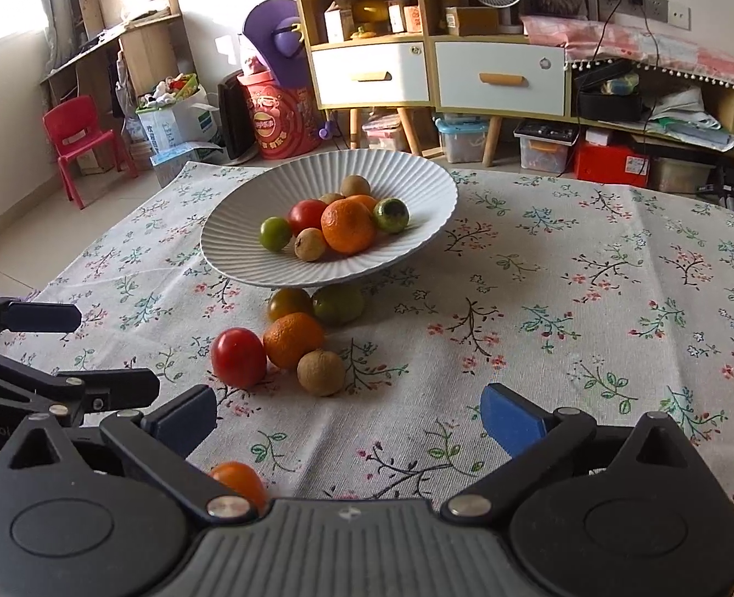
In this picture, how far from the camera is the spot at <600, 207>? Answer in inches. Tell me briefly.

Along the camera's viewing axis, the spot at <600, 207> is 13.1 in out.

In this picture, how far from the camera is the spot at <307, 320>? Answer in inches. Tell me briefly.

Along the camera's viewing axis, the spot at <307, 320> is 9.3 in out.

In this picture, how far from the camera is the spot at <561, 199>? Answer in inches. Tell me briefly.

Along the camera's viewing axis, the spot at <561, 199> is 13.8 in out.

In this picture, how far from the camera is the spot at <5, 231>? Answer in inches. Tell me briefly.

Along the camera's viewing axis, the spot at <5, 231> is 62.3 in out.

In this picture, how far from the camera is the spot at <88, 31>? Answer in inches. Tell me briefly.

Along the camera's viewing axis, the spot at <88, 31> is 61.4 in out.

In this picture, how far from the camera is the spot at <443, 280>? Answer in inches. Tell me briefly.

Along the camera's viewing axis, the spot at <443, 280> is 11.4 in out.

